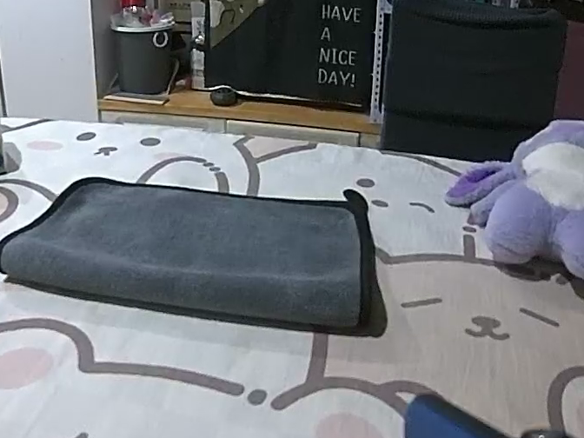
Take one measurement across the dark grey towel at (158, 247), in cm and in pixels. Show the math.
Real span: about 31.0 cm
Opposite edges: (6, 237), (373, 262)
Apparent span = sqrt((373 - 6)^2 + (262 - 237)^2) = 368 px
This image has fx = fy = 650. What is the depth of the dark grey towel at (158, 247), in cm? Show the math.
Depth = focal length * real span / apparent span = 650 * 31.0 / 368 = 54.8 cm
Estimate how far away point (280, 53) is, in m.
2.27
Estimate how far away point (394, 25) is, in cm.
122.2
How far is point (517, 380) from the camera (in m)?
0.42
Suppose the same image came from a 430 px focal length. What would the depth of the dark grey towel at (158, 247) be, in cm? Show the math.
Depth = focal length * real span / apparent span = 430 * 31.0 / 368 = 36.2 cm
